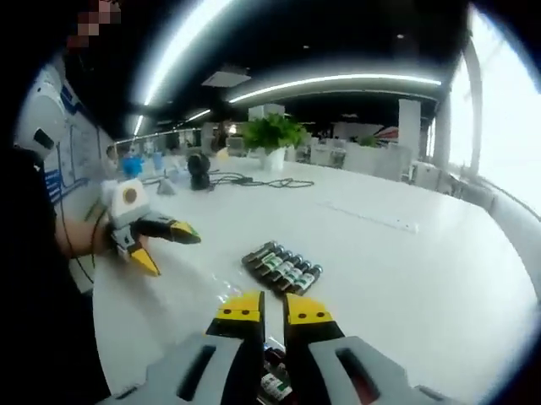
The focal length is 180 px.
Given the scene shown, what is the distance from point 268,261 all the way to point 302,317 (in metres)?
0.177

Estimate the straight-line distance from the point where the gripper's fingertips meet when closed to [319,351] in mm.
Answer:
76

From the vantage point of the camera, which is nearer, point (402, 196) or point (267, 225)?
point (267, 225)

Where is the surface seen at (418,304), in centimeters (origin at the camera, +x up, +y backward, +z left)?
(-13.0, -16.0, -18.4)

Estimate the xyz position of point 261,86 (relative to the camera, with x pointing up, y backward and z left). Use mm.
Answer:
(2962, -3652, 463)

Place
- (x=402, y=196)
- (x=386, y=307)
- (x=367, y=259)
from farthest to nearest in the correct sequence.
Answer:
1. (x=402, y=196)
2. (x=367, y=259)
3. (x=386, y=307)

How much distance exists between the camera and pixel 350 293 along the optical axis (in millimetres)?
204

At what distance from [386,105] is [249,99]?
374.3 centimetres

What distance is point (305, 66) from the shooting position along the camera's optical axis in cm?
277.3

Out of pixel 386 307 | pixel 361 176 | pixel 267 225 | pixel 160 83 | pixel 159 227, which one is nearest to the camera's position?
pixel 386 307

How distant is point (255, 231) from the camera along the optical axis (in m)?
0.363

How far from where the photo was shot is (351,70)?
104.91 inches

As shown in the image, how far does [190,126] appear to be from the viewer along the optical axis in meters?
4.749

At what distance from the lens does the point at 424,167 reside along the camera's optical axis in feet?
6.689

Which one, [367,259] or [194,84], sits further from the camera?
[194,84]

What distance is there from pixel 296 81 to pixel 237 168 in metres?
3.600

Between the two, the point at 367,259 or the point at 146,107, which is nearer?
the point at 367,259

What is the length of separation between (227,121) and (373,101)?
166.88 inches

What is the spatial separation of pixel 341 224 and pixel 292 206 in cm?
15.3

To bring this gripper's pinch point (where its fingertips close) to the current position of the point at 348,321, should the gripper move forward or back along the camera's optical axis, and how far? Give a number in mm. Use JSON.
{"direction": "forward", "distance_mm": 35}

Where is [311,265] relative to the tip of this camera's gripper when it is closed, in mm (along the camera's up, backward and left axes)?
(-29, -120, -34)

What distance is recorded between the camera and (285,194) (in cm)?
58.2

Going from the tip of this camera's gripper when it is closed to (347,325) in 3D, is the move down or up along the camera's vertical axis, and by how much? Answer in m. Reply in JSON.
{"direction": "down", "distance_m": 0.077}

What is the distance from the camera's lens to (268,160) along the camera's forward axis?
3.102 ft

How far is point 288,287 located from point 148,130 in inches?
224.68

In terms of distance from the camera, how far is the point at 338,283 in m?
0.224

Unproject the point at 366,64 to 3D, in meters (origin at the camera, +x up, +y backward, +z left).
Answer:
(2.773, -2.340, -1.666)
